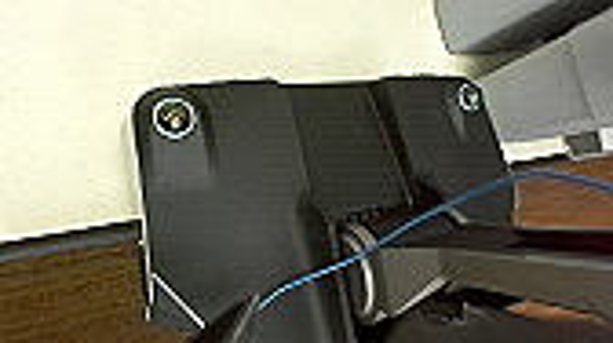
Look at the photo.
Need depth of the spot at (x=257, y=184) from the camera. Roughly 45.8 centimetres.
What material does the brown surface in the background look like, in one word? Wood
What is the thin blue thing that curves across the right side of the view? It looks like a thin blue cable or wire.
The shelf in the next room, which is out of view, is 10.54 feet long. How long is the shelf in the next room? The shelf in the next room is 10.54 feet long.
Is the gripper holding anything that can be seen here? No, I can't see it holding anything.
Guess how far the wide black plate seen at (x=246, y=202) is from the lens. Roughly 44.7 centimetres.
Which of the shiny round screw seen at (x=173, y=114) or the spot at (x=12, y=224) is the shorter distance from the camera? The shiny round screw seen at (x=173, y=114).
